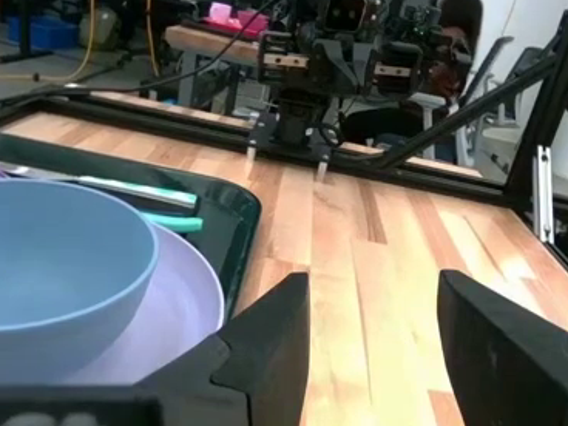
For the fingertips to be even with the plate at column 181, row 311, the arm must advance 8 inches.
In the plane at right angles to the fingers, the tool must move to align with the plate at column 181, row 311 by 5 inches to the left and 5 inches down.
